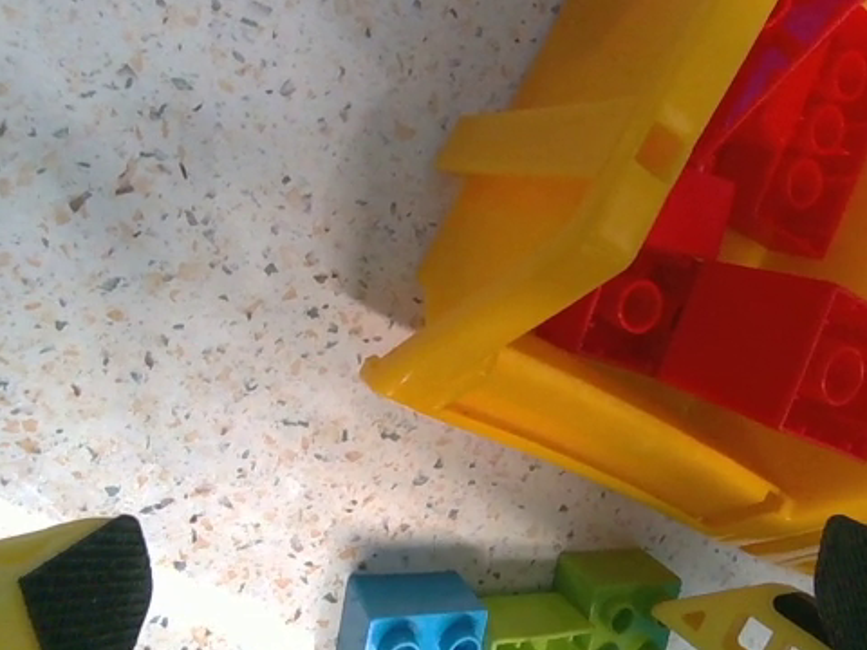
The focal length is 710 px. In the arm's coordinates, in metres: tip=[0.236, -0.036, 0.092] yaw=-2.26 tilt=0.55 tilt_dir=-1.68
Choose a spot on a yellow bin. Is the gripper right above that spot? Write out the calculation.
Yellow bin: pixel (519, 381)
Going straight down, the gripper lands at: (324, 385)
Error right in the picture: about 0.028 m
Error up in the picture: about 0.009 m
Picture right, in the arm's axes = (cos(yaw), sin(yaw)) = (cos(-2.26), sin(-2.26)) = (-0.636, -0.772)
Picture up, in the arm's axes = (-sin(yaw), cos(yaw)) = (0.772, -0.636)
Move = error right * picture right + error up * picture up = 0.028 * (-0.636, -0.772) + 0.009 * (0.772, -0.636) = (-0.011, -0.027) m
New position = tip + move = (0.236, -0.036) + (-0.011, -0.027) = (0.225, -0.063) m
Length of the move = sqrt((-0.011)^2 + (-0.027)^2) = 0.029 m
Lined up (within 0.02 m)? 0.029 >= 0.02, so no
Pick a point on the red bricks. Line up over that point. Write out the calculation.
Red bricks: pixel (781, 336)
Going straight down, the gripper lands at: (324, 385)
Error right in the picture: about 0.081 m
Error up in the picture: about 0.016 m
Picture right, in the arm's axes = (cos(yaw), sin(yaw)) = (cos(-2.26), sin(-2.26)) = (-0.636, -0.772)
Picture up, in the arm's axes = (-sin(yaw), cos(yaw)) = (0.772, -0.636)
Move = error right * picture right + error up * picture up = 0.081 * (-0.636, -0.772) + 0.016 * (0.772, -0.636) = (-0.039, -0.073) m
New position = tip + move = (0.236, -0.036) + (-0.039, -0.073) = (0.197, -0.109) m
Length of the move = sqrt((-0.039)^2 + (-0.073)^2) = 0.083 m
Lined up to begin with (within 0.02 m)? 0.083 >= 0.02, so no
